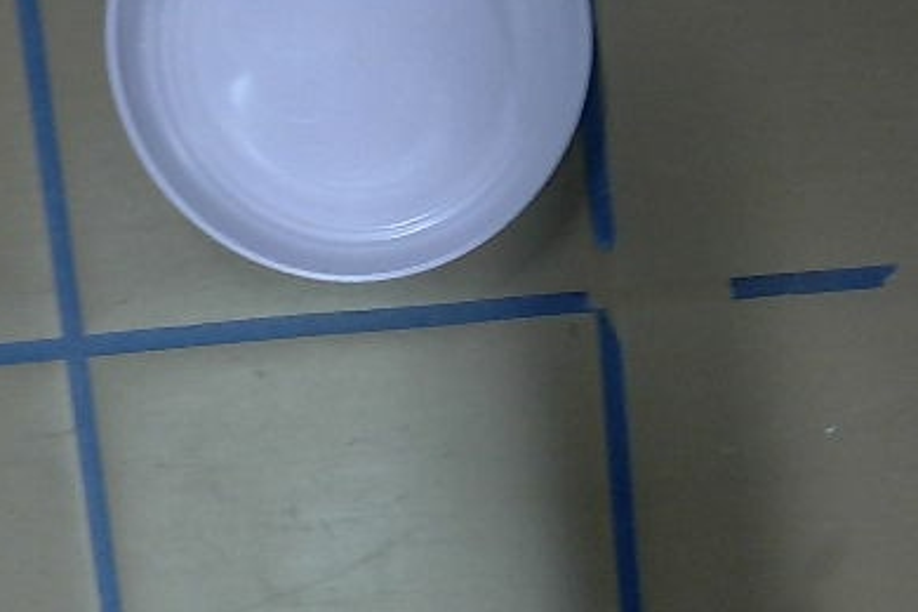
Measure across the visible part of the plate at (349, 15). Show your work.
Physical size ≈ 20.2 cm
Edges: (107, 36), (589, 36)
Apparent size = 589 − 107 = 482 px
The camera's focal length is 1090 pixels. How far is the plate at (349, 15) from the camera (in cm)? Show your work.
Depth = focal length × physical size ÷ apparent size = 1090 × 20.2 ÷ 482 = 45.7 cm
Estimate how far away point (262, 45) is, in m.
0.471
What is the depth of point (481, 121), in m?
0.475
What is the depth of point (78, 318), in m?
0.489
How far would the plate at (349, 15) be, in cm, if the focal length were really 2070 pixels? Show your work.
Depth = focal length × physical size ÷ apparent size = 2070 × 20.2 ÷ 482 = 86.8 cm
